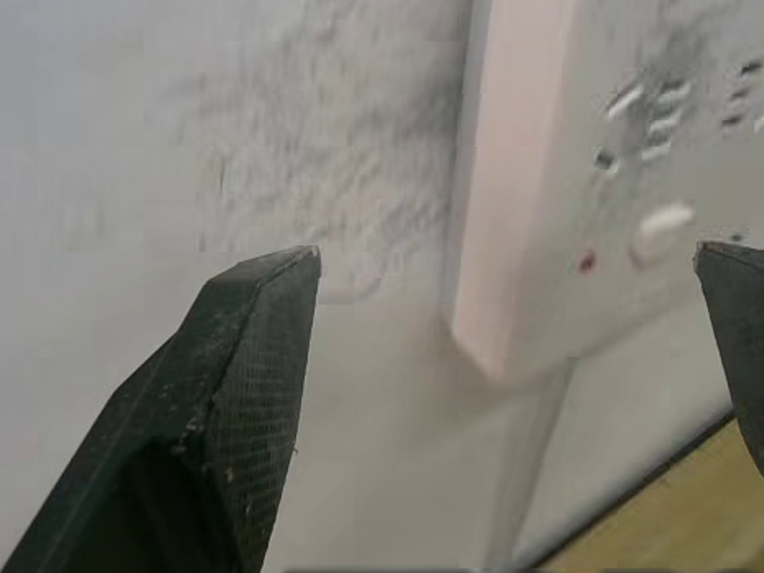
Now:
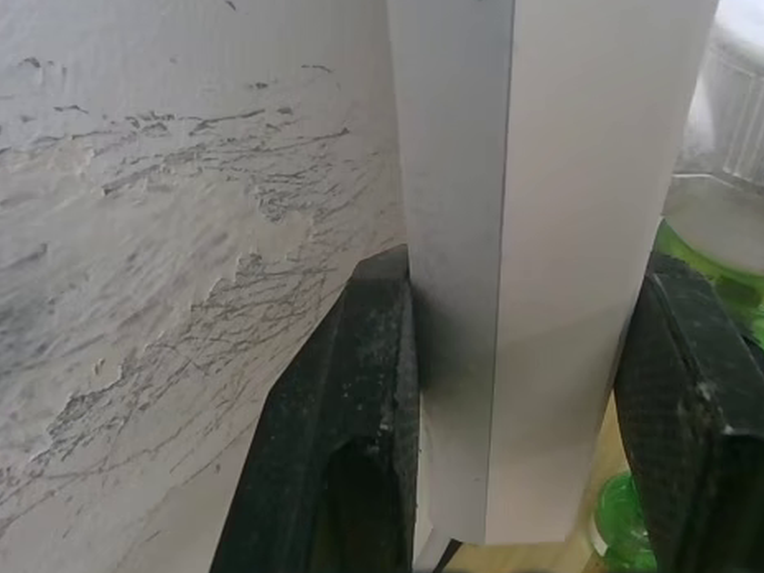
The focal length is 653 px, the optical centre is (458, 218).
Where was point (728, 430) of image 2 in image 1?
on the gripper
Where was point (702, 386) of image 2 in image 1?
on the gripper
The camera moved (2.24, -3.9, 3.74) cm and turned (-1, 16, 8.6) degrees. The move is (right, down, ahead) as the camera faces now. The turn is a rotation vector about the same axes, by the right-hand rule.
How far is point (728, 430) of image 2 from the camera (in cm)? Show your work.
Match in image 1: it moves with the camera, so can't triangulate
Estimated depth ≈ 6.0 cm
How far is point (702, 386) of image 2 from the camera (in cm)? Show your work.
Match in image 1: it moves with the camera, so can't triangulate
Estimated depth ≈ 6.3 cm
